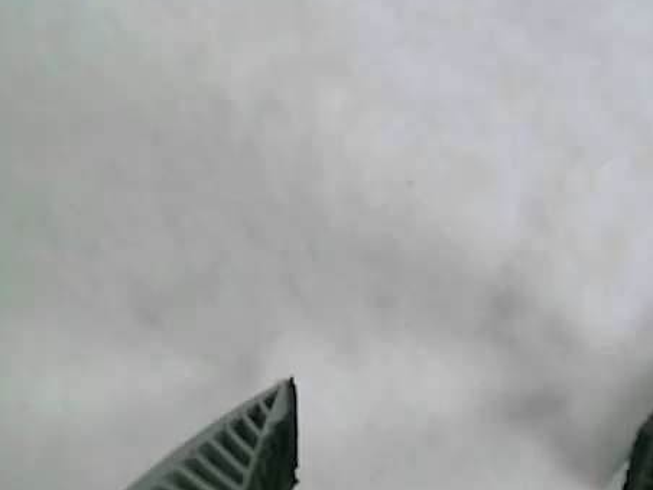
Q1. What's the z-distance of point (130,64) from the camera?
[A] 12 cm
[B] 21 cm
[C] 6 cm
[D] 3 cm
A1. [A]

Q2. If I'm looking through this camera, how far away is point (598,469)?
[A] 7 cm
[B] 13 cm
A2. [B]

Q3. distance from camera to point (409,301)?
[A] 8 cm
[B] 5 cm
[C] 13 cm
A3. [C]

Q4. What's the depth to point (289,285)?
[A] 13 cm
[B] 22 cm
A4. [A]

Q5. Point (296,344) is how far from the camera?
[A] 7 cm
[B] 13 cm
A5. [B]

Q6. Depth of point (278,448) from the viewer?
[A] 5 cm
[B] 11 cm
[C] 1 cm
[D] 3 cm
A6. [B]

Q7. What depth does the camera see point (645,396) at?
[A] 13 cm
[B] 21 cm
A7. [A]

